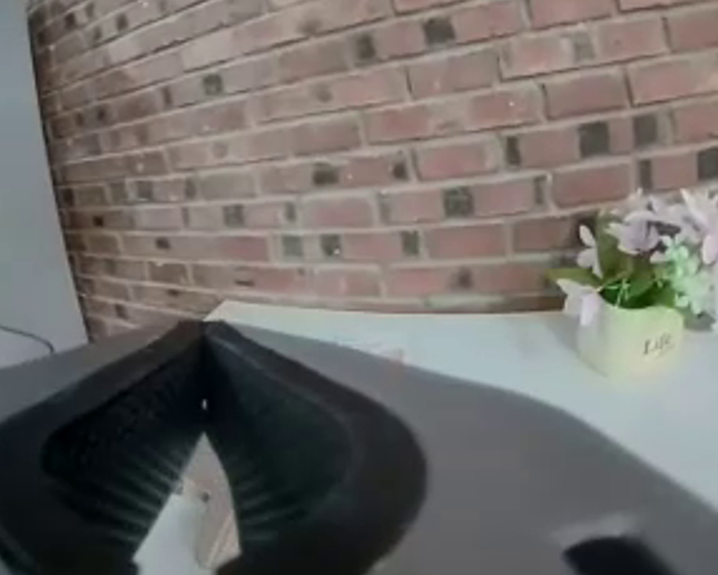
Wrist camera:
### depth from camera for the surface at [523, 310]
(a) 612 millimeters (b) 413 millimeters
(a) 612 millimeters

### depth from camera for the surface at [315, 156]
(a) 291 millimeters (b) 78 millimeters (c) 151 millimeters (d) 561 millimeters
(d) 561 millimeters

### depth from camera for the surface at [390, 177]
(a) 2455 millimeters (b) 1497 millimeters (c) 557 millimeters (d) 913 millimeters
(c) 557 millimeters

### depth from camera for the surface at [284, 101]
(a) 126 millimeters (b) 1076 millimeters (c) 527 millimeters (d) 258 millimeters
(c) 527 millimeters

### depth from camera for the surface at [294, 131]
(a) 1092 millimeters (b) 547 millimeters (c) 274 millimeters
(b) 547 millimeters

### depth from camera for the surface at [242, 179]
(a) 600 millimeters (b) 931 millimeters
(a) 600 millimeters

